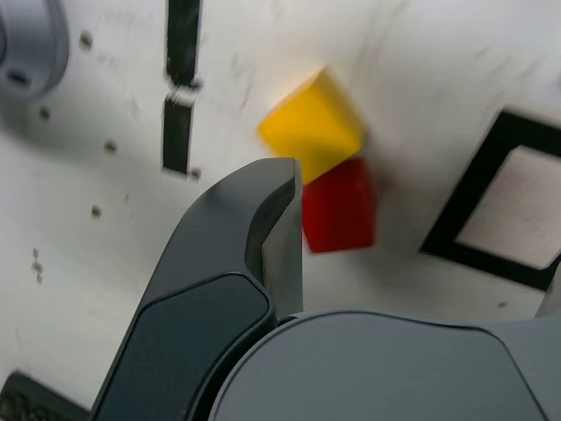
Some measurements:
### Given the red cube located at (x=338, y=205) and the spot at pixel (x=418, y=190), return the one closer to the camera. Reply in plain English.
I'd say the red cube located at (x=338, y=205).

### Given the yellow cube located at (x=313, y=132) and the spot at pixel (x=231, y=222), return the one closer to the camera. Reply in plain English.
I'd say the spot at pixel (x=231, y=222).

### Given the spot at pixel (x=151, y=87) and the spot at pixel (x=151, y=337), return the one closer to the camera. Reply in plain English.
I'd say the spot at pixel (x=151, y=337).

### Given the spot at pixel (x=56, y=206) and the spot at pixel (x=150, y=329), return the one closer to the camera. Reply in plain English.
I'd say the spot at pixel (x=150, y=329).

### I want to know how far the spot at pixel (x=235, y=88) is from the camera. A rough figure will do. Reply in plain English.
It's roughly 223 mm from the lens.

### how far is the yellow cube located at (x=313, y=132) from the red cube located at (x=338, y=205) in real life
A rough figure will do. Reply in plain English.
About 41 mm apart.

